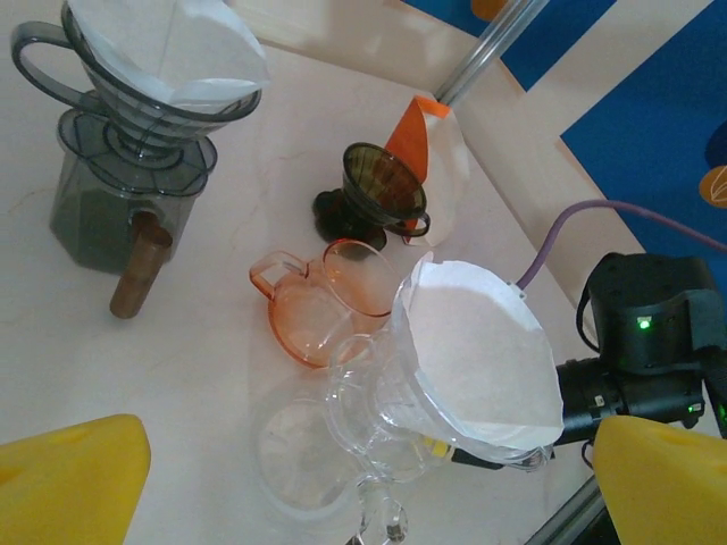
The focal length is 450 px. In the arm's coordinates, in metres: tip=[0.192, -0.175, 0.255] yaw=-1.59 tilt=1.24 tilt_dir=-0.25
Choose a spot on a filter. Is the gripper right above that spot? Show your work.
Filter: pixel (477, 352)
Where the gripper would land: below the picture
Offset right in the picture ≈ 0.110 m
Offset up in the picture ≈ 0.089 m
Picture right, in the arm's axes = (cos(yaw), sin(yaw)) = (cos(-1.59), sin(-1.59)) = (-0.019, -1.000)
Picture up, in the arm's axes = (-sin(yaw), cos(yaw)) = (1.000, -0.019)
Move = offset right · picture right + offset up · picture up = 0.110 · (-0.019, -1.000) + 0.089 · (1.000, -0.019) = (0.087, -0.112) m
New position = tip + move = (0.192, -0.175) + (0.087, -0.112) = (0.279, -0.287) m
Distance to move = √(0.087² + (-0.112)²) = 0.142 m
Lined up (within 0.02 m)? 0.142 ≥ 0.02, so no
